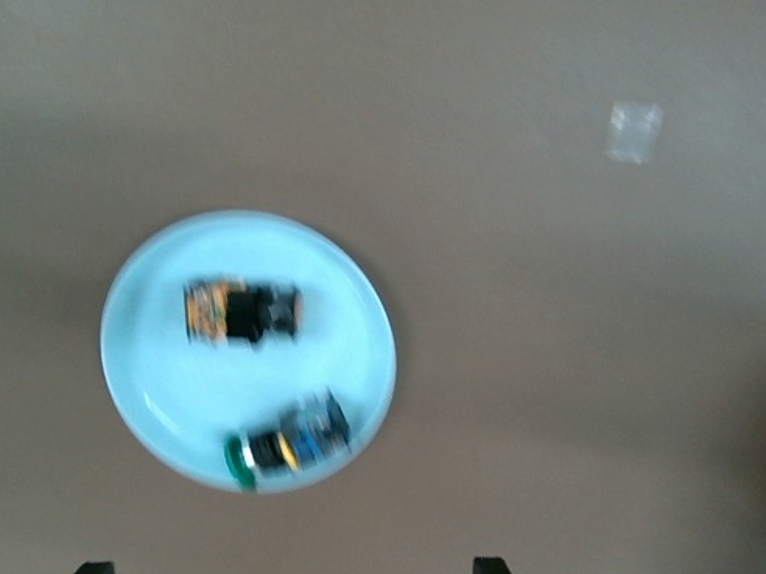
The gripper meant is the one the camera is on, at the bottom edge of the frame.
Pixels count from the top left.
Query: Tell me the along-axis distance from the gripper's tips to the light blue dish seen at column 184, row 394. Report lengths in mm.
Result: Approx. 241 millimetres
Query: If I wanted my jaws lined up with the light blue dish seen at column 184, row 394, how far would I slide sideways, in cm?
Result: 9.2 centimetres to the left
